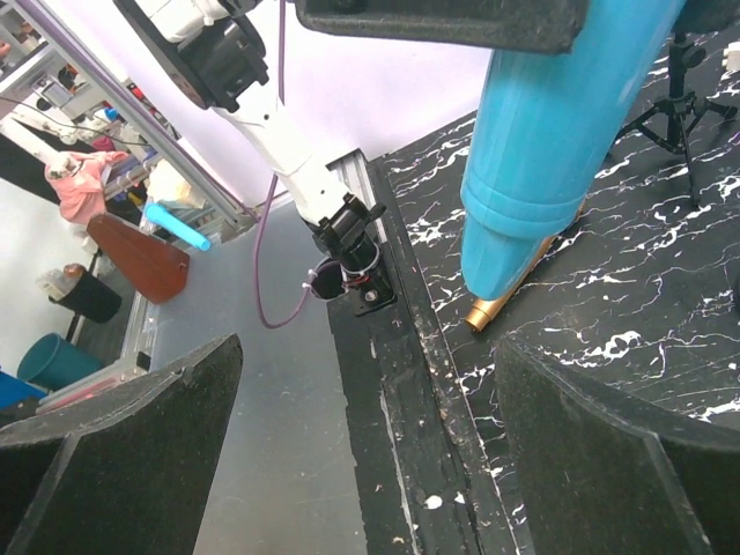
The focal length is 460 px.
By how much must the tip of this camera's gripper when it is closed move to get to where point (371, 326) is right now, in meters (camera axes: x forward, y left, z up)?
(0.512, -0.003, -0.045)

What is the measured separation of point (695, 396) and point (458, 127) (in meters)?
0.588

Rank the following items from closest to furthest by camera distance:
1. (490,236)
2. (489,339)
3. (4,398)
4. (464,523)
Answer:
(490,236), (464,523), (489,339), (4,398)

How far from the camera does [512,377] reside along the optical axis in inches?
4.99

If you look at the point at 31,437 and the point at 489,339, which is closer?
the point at 31,437

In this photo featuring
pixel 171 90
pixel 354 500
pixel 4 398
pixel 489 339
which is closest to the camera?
pixel 354 500

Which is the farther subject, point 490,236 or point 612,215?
point 612,215

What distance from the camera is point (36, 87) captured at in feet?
2.777

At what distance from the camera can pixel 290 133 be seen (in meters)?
0.533

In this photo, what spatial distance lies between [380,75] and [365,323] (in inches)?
18.34

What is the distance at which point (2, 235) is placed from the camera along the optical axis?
91.96 inches

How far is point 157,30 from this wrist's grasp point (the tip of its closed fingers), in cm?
41.4

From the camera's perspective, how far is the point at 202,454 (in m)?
0.114

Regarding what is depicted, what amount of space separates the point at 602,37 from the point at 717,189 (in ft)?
1.990

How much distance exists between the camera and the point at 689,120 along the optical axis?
2.010ft

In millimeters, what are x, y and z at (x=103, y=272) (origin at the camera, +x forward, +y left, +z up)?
(2761, 1640, 61)

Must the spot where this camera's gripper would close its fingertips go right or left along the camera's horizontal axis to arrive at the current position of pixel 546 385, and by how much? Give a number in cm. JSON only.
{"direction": "right", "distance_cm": 4.2}

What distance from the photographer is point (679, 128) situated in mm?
548

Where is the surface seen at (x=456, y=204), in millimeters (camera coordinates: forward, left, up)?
(728, -137, 125)

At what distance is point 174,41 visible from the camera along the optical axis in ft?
1.397

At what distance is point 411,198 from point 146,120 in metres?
0.477

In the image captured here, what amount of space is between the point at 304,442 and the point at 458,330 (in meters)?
0.251

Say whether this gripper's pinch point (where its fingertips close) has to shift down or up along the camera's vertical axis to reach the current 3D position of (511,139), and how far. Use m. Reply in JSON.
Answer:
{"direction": "up", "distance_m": 0.052}

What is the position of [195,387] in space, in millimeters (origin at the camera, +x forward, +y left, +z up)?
(109, 42, -26)

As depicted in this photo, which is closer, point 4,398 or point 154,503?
point 154,503

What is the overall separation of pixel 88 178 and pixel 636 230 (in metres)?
1.370

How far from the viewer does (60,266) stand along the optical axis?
8.465 feet
